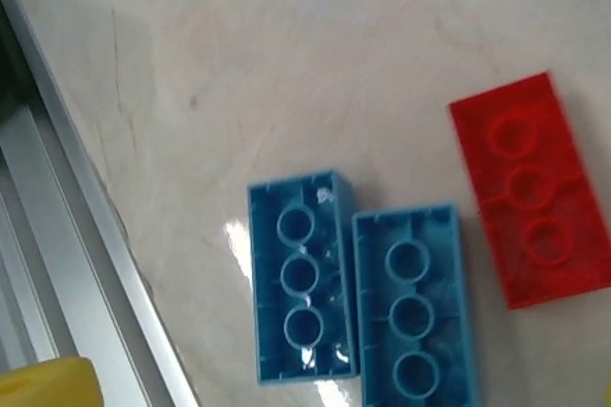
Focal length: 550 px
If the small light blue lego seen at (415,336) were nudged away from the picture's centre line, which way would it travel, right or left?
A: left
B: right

B: right

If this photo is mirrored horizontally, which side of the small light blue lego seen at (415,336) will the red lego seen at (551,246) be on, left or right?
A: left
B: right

A: left

